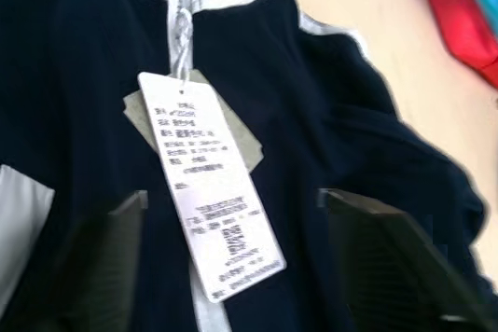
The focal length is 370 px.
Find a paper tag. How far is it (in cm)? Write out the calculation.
Position in the image: (232, 243)
Endpoints: (165, 76), (249, 287)
Size in the image = sqrt((249 - 165)^2 + (287 - 76)^2) = 227 px
Actual size: about 10.1 cm
Distance = focal length * actual size / size in the image = 370 * 10.1 / 227 = 16.5 cm
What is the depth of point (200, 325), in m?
0.14
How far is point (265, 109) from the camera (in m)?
0.22
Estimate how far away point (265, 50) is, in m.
0.23
